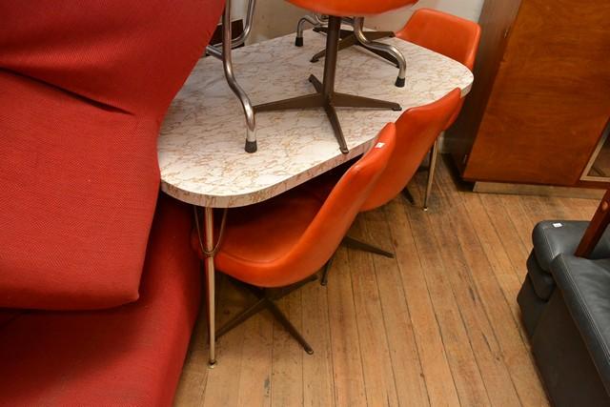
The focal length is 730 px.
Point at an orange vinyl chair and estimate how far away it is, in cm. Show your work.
Position in the image: (293, 235)
Endpoints: (216, 333), (394, 142)
Span in pixels = sqrt((394 - 216)**2 + (333 - 142)**2) = 261 px
Actual span ~ 85.4 cm
Depth = focal length * actual span / span in pixels = 730 * 85.4 / 261 = 238.9 cm
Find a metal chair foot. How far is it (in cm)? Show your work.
Position in the image: (365, 247)
Endpoints: (343, 239), (393, 255)
Span in pixels = sqrt((393 - 343)**2 + (255 - 239)**2) = 52 px
Actual span ~ 23.0 cm
Depth = focal length * actual span / span in pixels = 730 * 23.0 / 52 = 322.9 cm
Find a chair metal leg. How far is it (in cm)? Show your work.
Position in the image: (327, 91)
Endpoints: (338, 18), (340, 150)
Span in pixels = sqrt((340 - 338)**2 + (150 - 18)**2) = 132 px
Actual span ~ 46.3 cm
Depth = focal length * actual span / span in pixels = 730 * 46.3 / 132 = 256.1 cm
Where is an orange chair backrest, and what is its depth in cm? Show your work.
Position in the image: (338, 211)
Endpoints: (291, 279), (396, 131)
Span in pixels = sqrt((396 - 291)**2 + (279 - 131)**2) = 181 px
Actual span ~ 55.1 cm
Depth = focal length * actual span / span in pixels = 730 * 55.1 / 181 = 222.2 cm
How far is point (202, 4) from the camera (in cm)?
216.5
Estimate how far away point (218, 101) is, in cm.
260.0
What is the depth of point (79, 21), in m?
2.00
